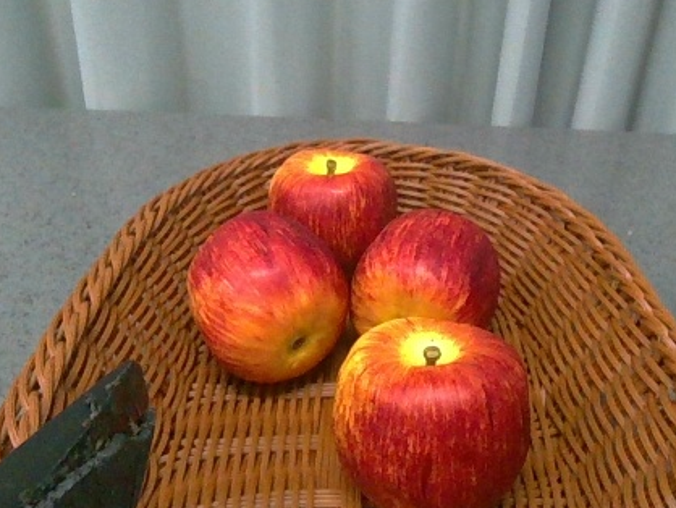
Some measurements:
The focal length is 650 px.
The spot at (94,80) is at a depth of 60 cm.
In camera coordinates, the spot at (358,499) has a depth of 24 cm.
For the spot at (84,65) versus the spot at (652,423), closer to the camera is the spot at (652,423).
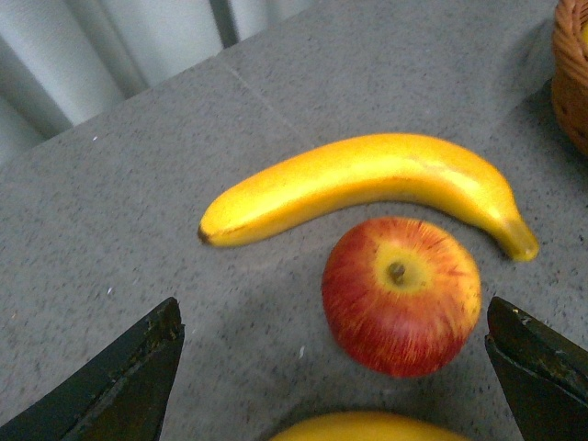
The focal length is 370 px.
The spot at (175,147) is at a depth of 32 cm.
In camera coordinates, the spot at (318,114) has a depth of 33 cm.
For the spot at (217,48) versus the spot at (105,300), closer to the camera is the spot at (105,300).
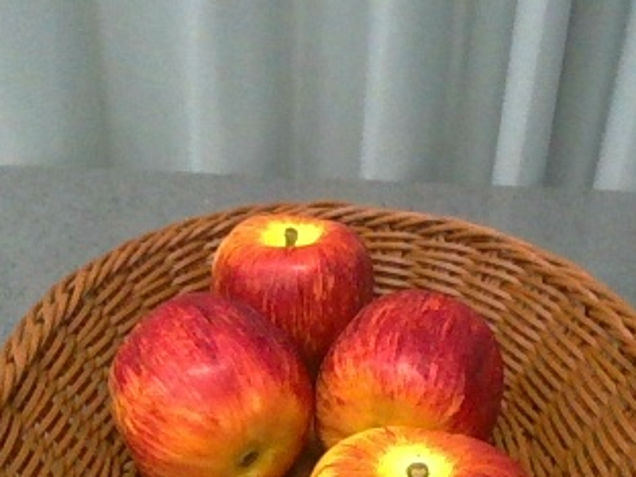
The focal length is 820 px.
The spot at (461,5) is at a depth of 61 cm.
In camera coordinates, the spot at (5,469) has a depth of 24 cm.
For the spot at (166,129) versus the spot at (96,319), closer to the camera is the spot at (96,319).
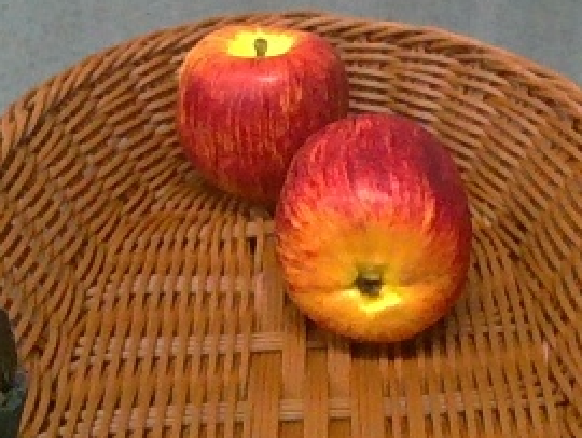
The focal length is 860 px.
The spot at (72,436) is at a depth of 26 cm.
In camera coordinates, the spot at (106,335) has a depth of 30 cm.
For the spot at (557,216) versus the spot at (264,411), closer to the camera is the spot at (264,411).
